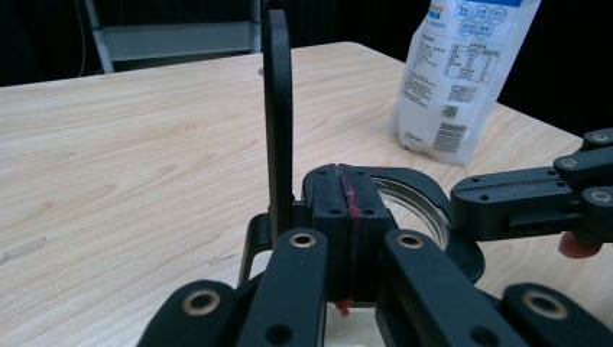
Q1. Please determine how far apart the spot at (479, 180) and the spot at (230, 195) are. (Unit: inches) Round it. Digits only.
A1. 7

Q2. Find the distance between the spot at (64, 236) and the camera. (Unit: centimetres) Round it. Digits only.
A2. 21

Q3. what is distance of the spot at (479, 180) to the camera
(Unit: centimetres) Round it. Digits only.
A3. 13

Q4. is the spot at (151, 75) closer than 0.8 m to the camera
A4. yes

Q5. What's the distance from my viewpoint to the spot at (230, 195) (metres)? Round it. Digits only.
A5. 0.26

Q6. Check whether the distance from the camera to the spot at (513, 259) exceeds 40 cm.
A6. no

